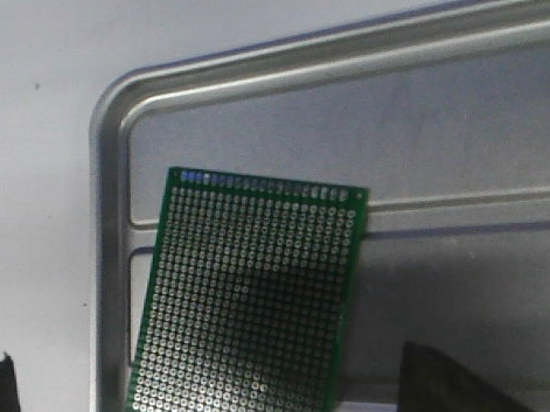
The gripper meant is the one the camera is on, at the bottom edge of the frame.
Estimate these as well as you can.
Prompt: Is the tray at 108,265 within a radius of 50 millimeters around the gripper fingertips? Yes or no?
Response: No

